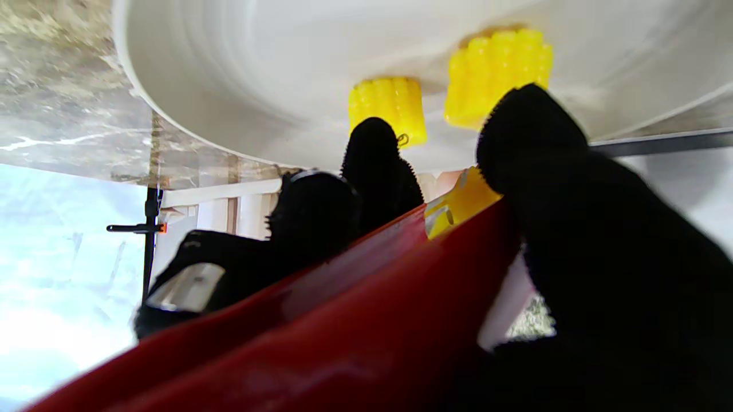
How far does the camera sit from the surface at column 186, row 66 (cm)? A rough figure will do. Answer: 13 centimetres
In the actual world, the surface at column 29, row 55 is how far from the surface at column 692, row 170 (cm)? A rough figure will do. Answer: 64 centimetres
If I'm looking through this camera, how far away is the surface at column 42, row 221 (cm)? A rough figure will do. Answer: 185 centimetres
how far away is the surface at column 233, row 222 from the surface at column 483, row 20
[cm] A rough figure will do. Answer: 63 centimetres
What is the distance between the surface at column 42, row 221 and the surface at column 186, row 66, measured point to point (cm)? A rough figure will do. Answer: 250 centimetres
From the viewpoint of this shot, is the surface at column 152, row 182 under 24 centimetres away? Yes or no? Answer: No
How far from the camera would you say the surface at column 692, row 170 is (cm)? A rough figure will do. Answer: 39 centimetres
